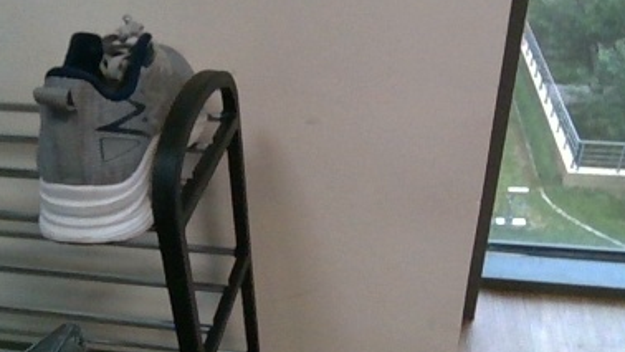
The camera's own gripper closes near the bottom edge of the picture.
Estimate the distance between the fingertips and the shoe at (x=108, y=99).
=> About 0.374 meters from the shoe at (x=108, y=99).
